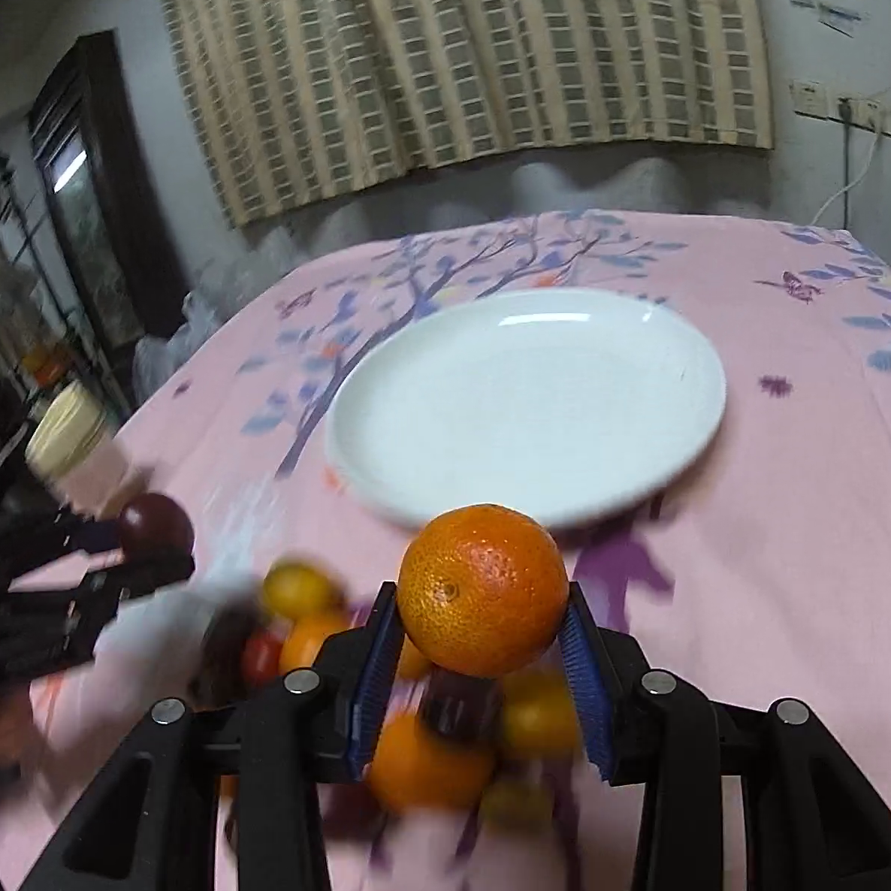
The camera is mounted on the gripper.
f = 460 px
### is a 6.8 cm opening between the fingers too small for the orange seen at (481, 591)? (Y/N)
N.

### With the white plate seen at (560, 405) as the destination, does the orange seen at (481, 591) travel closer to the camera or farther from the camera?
Farther.

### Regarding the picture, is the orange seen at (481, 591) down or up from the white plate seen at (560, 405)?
Down.

